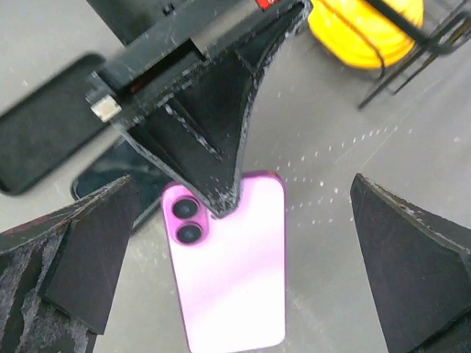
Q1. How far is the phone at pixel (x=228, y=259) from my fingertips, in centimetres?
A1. 9 cm.

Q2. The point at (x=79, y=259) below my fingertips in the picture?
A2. Yes.

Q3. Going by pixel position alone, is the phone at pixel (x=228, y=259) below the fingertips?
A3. Yes.

